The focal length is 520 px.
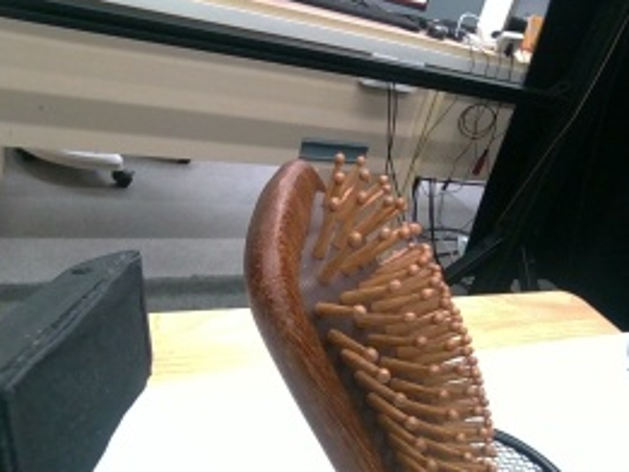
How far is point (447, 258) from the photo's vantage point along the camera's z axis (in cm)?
180.1

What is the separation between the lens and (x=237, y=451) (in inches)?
11.96

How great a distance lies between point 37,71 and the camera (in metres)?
1.148

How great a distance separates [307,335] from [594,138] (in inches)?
55.53

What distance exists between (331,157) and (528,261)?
0.634 meters

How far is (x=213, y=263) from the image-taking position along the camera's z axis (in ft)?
5.090

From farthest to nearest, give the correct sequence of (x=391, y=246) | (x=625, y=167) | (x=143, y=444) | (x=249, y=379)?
(x=625, y=167) > (x=249, y=379) > (x=143, y=444) > (x=391, y=246)

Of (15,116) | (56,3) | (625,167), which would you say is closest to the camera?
(56,3)

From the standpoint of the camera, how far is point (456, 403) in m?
0.131

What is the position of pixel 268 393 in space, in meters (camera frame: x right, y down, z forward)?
(-0.030, 0.105, 0.348)

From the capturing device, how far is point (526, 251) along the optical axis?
1.435 m

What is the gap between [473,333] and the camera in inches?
19.13

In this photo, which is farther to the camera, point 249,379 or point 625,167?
point 625,167

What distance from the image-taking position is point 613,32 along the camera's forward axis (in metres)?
1.172

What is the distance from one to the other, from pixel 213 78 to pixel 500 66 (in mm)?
827

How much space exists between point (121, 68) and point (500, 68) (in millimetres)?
1036

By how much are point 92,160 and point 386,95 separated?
0.983 metres

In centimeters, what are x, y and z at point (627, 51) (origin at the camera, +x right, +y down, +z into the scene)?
(74.5, -43.8, 120.5)

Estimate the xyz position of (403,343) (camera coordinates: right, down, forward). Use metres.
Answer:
(0.021, 0.025, 0.123)

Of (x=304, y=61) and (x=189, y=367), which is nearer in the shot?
(x=189, y=367)

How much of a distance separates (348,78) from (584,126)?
1.995ft

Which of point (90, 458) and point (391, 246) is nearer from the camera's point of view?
point (90, 458)

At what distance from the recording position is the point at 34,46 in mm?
1120
